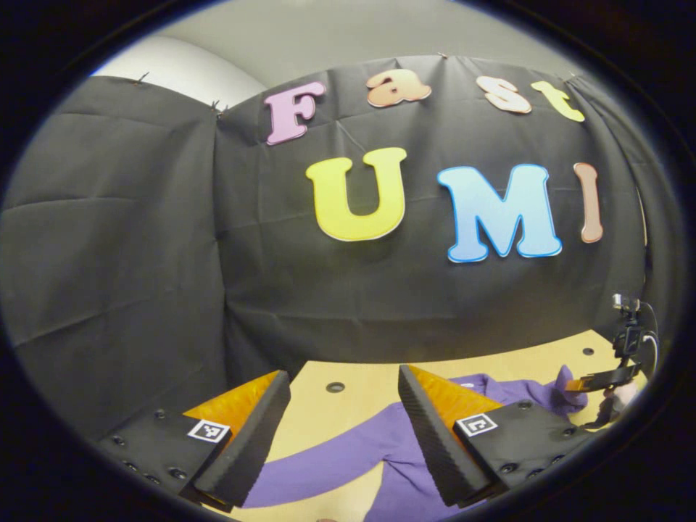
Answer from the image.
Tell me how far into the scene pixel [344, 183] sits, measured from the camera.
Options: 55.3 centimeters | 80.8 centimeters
80.8 centimeters

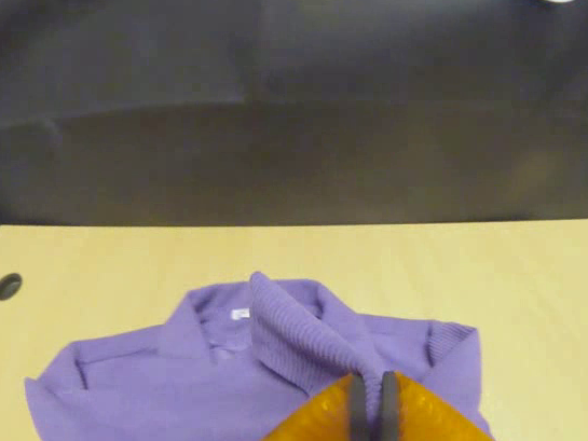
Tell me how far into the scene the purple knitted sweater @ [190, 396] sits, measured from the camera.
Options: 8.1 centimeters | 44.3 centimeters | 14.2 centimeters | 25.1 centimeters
25.1 centimeters

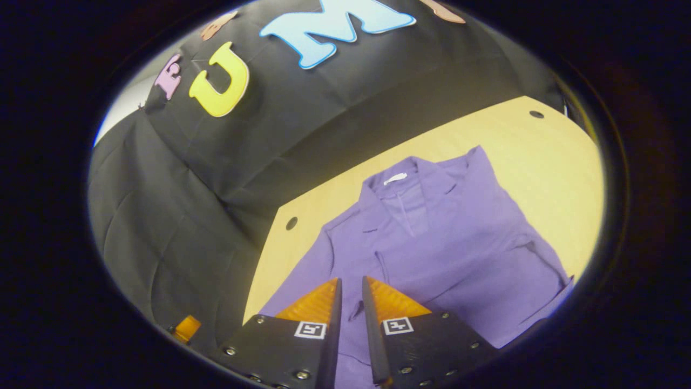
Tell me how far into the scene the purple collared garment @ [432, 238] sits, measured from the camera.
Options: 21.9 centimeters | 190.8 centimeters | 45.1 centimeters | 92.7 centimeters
21.9 centimeters

